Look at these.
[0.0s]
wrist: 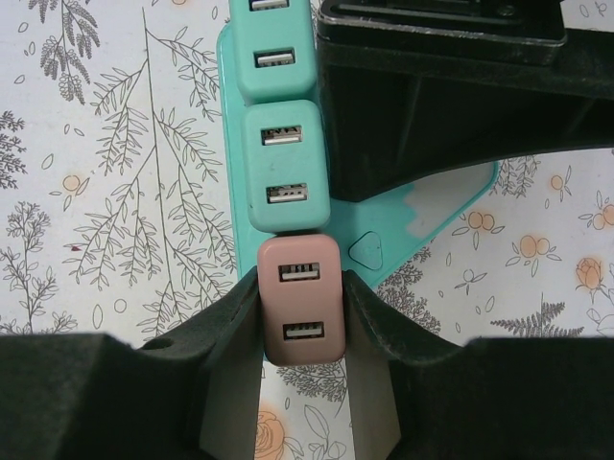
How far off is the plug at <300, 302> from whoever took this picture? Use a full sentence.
Seen from the camera, the plug at <300, 302> lies at a depth of 11.4 cm.
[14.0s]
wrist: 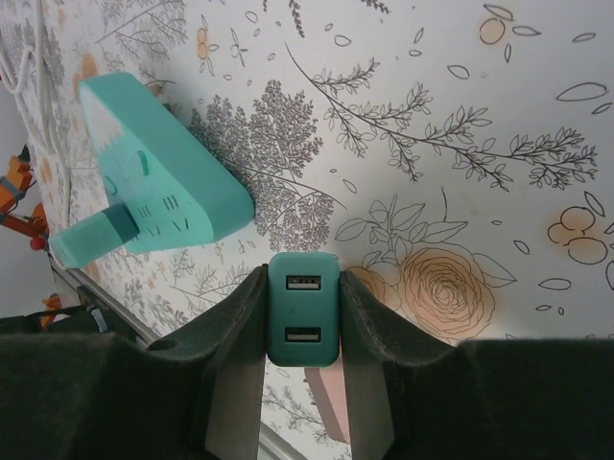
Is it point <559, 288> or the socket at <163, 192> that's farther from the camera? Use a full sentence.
Between point <559, 288> and the socket at <163, 192>, the greater distance from the camera belongs to the socket at <163, 192>.
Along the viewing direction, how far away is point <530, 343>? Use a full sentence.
In this image, the depth of point <530, 343> is roughly 3.4 cm.
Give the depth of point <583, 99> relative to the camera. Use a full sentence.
The range from the camera to point <583, 99> is 10.3 cm.
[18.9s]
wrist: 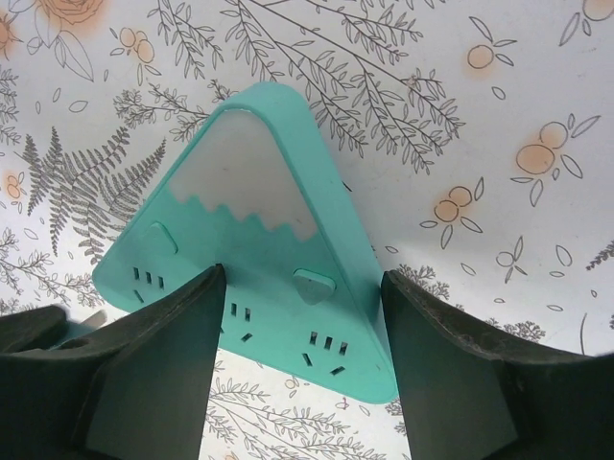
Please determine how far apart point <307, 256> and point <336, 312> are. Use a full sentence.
Taking depth into account, point <307, 256> and point <336, 312> are 2.5 cm apart.
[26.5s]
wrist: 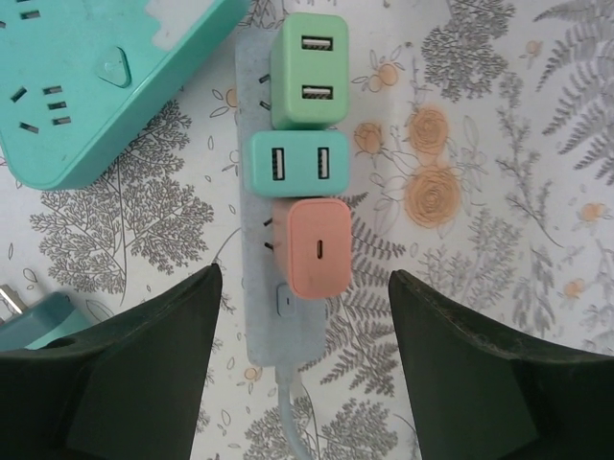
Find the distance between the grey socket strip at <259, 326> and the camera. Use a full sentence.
The estimated depth of the grey socket strip at <259, 326> from the camera is 20.0 cm.
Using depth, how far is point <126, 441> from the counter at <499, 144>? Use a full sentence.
The distance of point <126, 441> from the counter at <499, 144> is about 25.7 cm.
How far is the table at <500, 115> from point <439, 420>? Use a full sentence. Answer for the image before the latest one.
The table at <500, 115> and point <439, 420> sit about 11.0 cm from each other.
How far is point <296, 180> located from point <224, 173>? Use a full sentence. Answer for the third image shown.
The 3D distance between point <296, 180> and point <224, 173> comes to 2.6 cm.
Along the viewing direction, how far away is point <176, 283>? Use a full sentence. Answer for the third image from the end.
Seen from the camera, point <176, 283> lies at a depth of 32.7 cm.
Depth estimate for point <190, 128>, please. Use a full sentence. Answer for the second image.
The distance from the camera to point <190, 128> is 25.0 cm.
